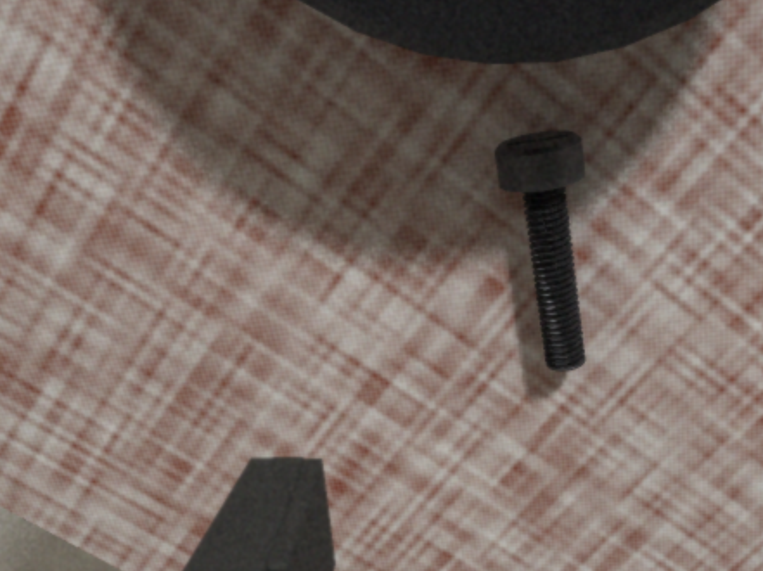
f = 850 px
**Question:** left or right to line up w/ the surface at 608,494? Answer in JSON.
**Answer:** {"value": "right"}

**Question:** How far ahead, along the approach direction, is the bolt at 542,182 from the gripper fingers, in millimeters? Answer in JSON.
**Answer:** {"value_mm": 116}

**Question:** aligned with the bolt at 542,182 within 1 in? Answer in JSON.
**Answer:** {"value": true}

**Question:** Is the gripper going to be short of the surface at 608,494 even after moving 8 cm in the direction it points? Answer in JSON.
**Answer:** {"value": true}

